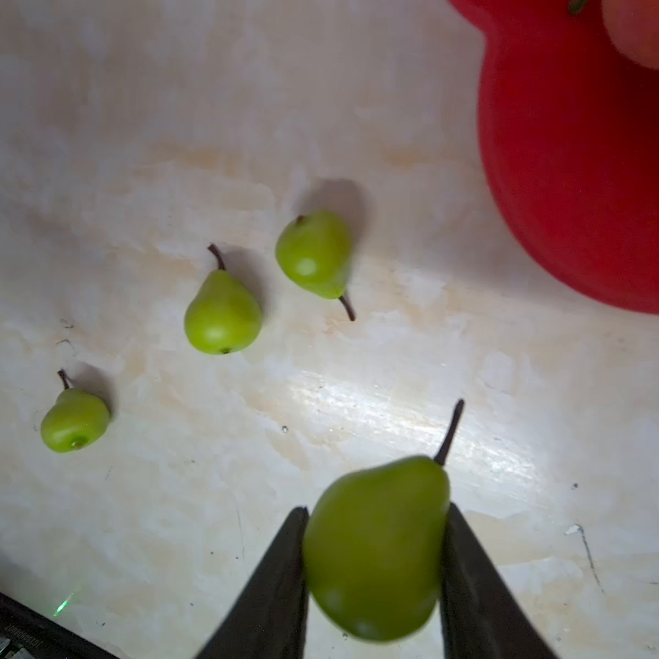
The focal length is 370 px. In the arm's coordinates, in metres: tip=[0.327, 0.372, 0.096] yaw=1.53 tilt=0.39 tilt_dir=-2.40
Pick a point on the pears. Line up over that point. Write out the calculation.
Pears: at (223, 313)
Going straight down, the gripper lands at: (371, 525)
Gap right in the picture ≈ -0.081 m
Gap up in the picture ≈ 0.038 m
Picture right, in the arm's axes = (cos(yaw), sin(yaw)) = (cos(1.53), sin(1.53)) = (0.041, 0.999)
Picture up, in the arm's axes = (-sin(yaw), cos(yaw)) = (-0.999, 0.041)
Move = gap right × picture right + gap up × picture up = -0.081 × (0.041, 0.999) + 0.038 × (-0.999, 0.041) = (-0.041, -0.079) m
New position = tip + move = (0.327, 0.372) + (-0.041, -0.079) = (0.286, 0.293) m
Length of the move = √((-0.041)² + (-0.079)²) = 0.089 m
Lined up before the move (within 0.02 m)? 0.089 ≥ 0.02, so no
